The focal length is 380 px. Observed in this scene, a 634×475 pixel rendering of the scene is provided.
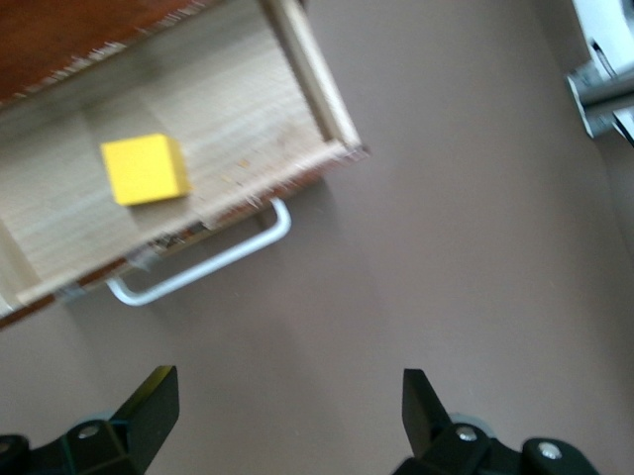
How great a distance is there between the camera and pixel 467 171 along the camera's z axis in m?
0.50

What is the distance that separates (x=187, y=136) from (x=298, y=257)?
0.21 meters

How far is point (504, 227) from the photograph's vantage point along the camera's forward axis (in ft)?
1.69

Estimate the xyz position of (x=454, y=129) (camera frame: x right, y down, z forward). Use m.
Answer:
(0.174, -0.142, 0.493)

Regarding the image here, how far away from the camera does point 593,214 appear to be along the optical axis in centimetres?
52.4

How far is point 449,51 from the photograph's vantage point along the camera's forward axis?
1.579 feet

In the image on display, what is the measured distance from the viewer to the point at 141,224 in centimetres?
35.3

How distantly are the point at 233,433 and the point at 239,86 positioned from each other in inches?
17.23

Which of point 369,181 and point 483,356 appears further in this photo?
point 483,356

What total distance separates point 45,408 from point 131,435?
50.2 cm

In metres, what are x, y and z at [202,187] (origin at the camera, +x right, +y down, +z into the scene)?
(-0.108, -0.048, 0.354)

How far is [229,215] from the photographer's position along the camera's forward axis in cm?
29.5

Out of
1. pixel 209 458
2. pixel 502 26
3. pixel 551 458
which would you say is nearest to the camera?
pixel 551 458

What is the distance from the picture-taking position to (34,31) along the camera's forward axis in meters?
0.25

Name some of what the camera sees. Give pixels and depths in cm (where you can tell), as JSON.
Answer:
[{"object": "handle", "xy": [198, 267]}, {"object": "pale wooden tray", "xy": [218, 129], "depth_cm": 34.8}]

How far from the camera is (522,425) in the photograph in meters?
0.55

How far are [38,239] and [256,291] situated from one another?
0.784 feet

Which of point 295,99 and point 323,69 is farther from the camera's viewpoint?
point 295,99
